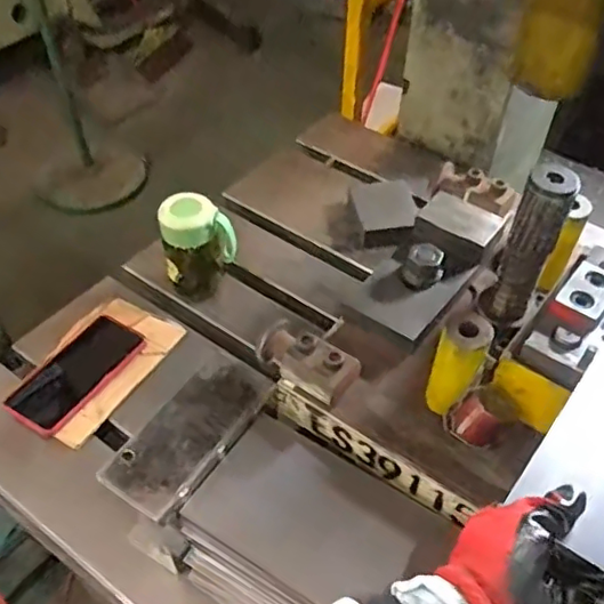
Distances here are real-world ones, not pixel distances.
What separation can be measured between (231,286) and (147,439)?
33.8 centimetres

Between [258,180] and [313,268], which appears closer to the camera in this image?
[313,268]

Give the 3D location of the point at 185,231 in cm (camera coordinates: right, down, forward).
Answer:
(-13.7, -8.0, 78.0)

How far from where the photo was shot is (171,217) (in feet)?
2.524

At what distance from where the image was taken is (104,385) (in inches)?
29.45

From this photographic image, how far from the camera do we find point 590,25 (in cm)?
32.4

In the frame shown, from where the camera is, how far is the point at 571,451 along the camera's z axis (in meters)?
0.447

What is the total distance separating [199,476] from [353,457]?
0.146 metres

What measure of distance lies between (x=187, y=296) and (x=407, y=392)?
37.6 cm

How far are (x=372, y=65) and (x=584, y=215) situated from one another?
2.625ft

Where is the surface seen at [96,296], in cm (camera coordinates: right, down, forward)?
(-27.0, -0.5, 86.1)

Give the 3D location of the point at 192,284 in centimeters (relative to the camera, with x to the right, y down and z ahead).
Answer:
(-14.0, -1.9, 83.8)

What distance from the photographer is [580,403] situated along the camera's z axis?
1.556 feet

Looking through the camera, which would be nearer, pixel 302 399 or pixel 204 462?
pixel 204 462

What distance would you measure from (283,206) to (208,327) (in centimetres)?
21.7

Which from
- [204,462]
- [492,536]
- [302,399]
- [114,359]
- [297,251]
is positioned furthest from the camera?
[297,251]

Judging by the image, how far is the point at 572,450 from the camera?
448mm

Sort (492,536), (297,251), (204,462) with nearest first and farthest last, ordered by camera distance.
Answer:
(492,536) → (204,462) → (297,251)

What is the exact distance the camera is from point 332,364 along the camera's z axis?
558 millimetres

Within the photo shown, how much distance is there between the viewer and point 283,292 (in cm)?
90.2

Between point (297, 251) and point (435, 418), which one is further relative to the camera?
point (297, 251)

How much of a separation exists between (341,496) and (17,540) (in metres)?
1.176

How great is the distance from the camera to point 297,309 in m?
0.919
